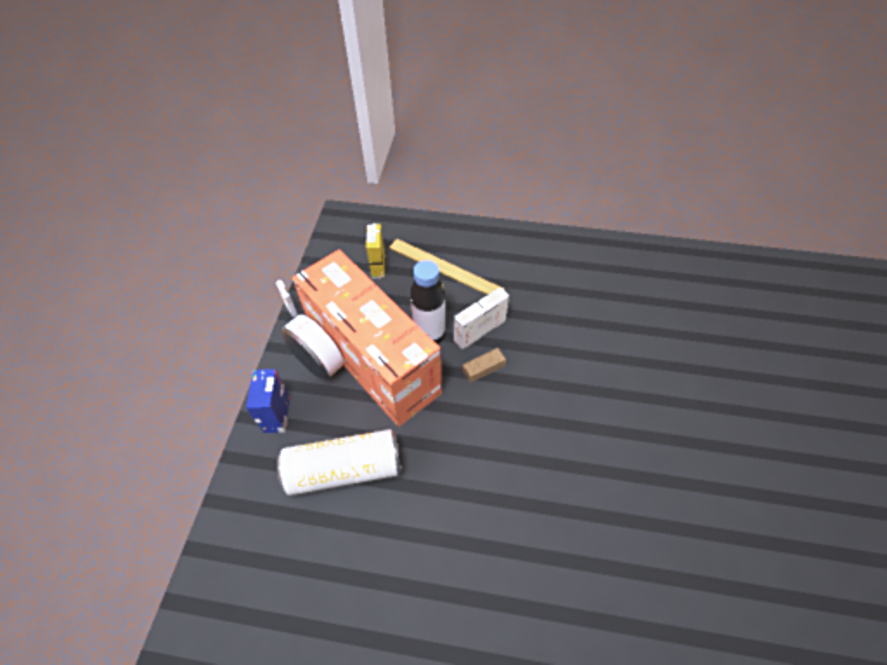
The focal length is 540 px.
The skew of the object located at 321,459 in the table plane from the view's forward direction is 80 degrees.
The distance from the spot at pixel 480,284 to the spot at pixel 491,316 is 89mm.
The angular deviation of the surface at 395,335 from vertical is 90 degrees.
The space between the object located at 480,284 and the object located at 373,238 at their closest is 15mm.
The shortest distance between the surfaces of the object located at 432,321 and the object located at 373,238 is 101mm.
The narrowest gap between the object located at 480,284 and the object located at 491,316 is 25mm.
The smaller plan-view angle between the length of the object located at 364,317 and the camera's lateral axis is 49 degrees.
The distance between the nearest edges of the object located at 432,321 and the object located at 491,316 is 15mm.
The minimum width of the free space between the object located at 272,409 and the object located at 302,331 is 41mm.
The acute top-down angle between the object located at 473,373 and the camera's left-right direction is 29 degrees.
